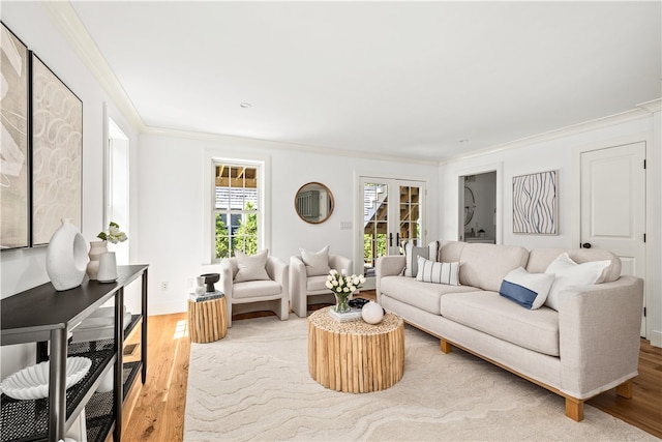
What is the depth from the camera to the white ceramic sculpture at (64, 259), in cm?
149.3
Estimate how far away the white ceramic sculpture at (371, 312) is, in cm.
245.5
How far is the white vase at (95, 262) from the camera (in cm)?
186.8
